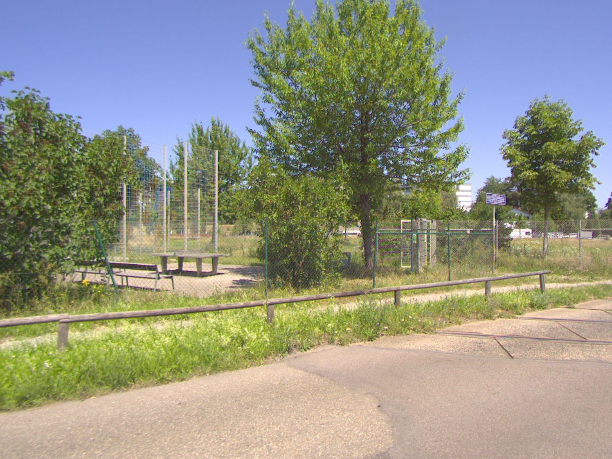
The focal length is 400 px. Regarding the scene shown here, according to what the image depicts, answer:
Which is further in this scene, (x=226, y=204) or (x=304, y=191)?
(x=226, y=204)

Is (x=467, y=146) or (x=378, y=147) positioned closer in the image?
(x=467, y=146)

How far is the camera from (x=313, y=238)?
10043 mm

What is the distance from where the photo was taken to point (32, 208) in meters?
7.76

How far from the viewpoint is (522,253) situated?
17266 mm

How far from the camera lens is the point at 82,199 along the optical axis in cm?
829

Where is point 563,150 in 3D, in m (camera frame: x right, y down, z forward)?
(10.39, -3.05, 16.49)

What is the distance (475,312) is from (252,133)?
8751 mm

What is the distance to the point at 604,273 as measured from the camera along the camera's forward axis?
46.5ft

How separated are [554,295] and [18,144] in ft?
36.5

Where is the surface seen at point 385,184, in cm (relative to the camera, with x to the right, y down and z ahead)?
(293, -162, 1500)

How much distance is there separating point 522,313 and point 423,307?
6.37 feet

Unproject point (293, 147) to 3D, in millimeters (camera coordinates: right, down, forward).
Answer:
(-403, -2464, 12550)

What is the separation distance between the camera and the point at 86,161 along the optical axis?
27.6ft

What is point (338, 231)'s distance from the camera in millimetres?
10576

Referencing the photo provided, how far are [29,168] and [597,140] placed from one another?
747 inches

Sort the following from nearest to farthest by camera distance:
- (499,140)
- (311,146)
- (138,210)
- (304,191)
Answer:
(304,191)
(311,146)
(499,140)
(138,210)

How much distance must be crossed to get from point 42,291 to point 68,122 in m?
3.34

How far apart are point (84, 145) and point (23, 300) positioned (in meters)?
3.34

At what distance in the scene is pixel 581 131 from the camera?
641 inches

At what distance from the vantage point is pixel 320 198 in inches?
386

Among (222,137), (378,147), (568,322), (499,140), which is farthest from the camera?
(222,137)
